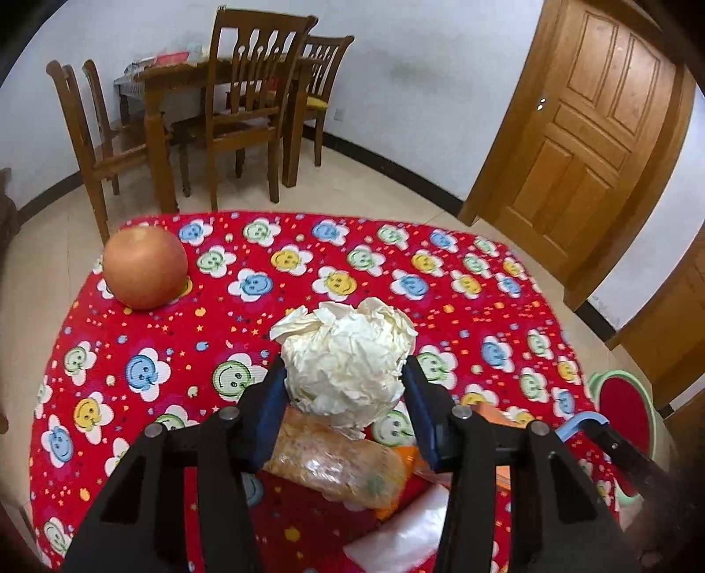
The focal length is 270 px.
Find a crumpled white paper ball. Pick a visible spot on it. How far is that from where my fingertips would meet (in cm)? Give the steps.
Where the fingertips would meet: at (348, 362), depth ≈ 13.1 cm
Crumpled white paper ball: at (344, 362), depth ≈ 8.6 cm
Forward = object depth - fingertip depth = 8.6 - 13.1 = -4.5 cm
Right of the fingertips ≈ -0.1 cm
Down from the fingertips ≈ -1.2 cm
Distance = sqrt(forward^2 + right^2 + down^2) = sqrt((-4.5)^2 + (-0.1)^2 + (-1.2)^2) = 4.7 cm
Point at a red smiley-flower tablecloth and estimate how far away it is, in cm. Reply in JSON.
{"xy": [309, 247], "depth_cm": 26.4}
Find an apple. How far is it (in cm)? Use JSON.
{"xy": [146, 267], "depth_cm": 15.7}
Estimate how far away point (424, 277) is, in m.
0.268
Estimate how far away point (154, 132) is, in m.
0.645
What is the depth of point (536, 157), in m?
1.195
